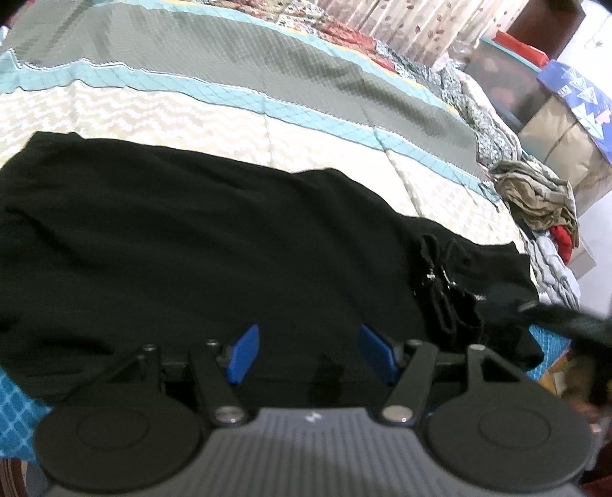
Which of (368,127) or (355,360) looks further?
(368,127)

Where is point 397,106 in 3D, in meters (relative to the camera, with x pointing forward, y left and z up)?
(0.614, -0.209, 0.387)

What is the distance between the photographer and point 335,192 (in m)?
0.274

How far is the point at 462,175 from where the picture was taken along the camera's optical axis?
1.962 feet

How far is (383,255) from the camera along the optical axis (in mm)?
263

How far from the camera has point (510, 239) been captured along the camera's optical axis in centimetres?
49.7

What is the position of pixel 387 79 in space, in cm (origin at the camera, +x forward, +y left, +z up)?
(60.2, -18.9, 46.5)

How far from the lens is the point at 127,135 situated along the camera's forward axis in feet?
0.746

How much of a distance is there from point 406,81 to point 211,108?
0.599 meters

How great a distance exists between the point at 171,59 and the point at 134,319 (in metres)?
0.489

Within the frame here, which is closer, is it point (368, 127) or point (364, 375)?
point (364, 375)

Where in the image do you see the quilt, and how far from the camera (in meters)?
(160, 111), 0.277 meters

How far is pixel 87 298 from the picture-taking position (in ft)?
0.387

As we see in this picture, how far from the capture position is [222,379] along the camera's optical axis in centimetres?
7.4

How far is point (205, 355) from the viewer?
8.7 centimetres

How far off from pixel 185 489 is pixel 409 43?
65.10 inches

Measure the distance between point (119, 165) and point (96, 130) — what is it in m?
0.124
